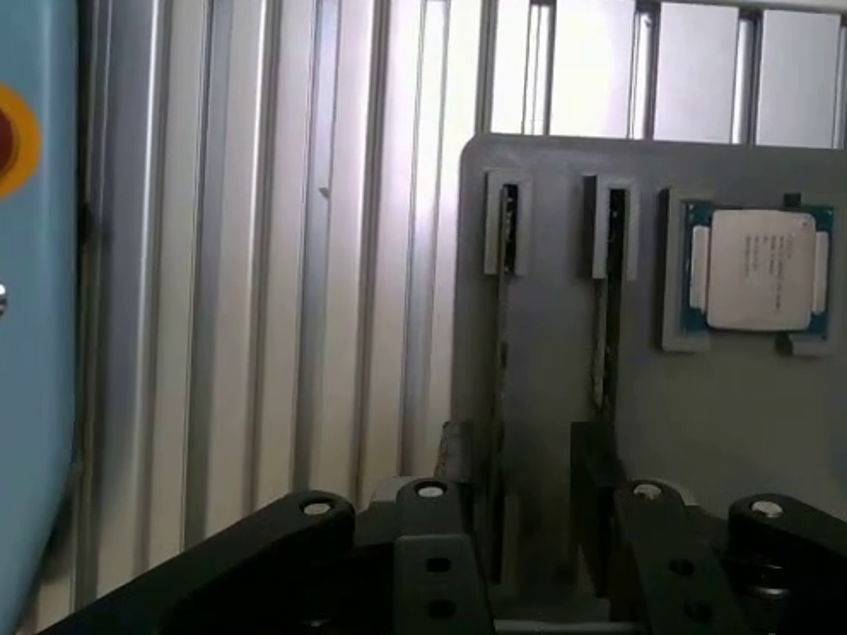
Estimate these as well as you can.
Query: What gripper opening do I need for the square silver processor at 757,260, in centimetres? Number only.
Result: 4.9
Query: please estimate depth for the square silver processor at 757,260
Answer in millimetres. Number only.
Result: 234
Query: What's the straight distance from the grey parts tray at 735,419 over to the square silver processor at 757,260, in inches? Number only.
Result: 2.4
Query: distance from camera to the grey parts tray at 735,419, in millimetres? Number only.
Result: 248
